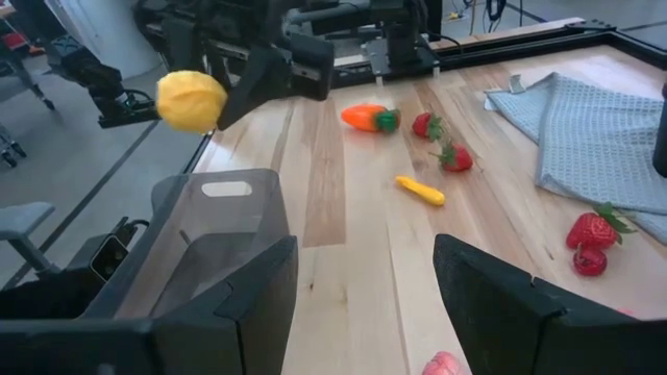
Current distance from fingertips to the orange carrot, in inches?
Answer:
15.9
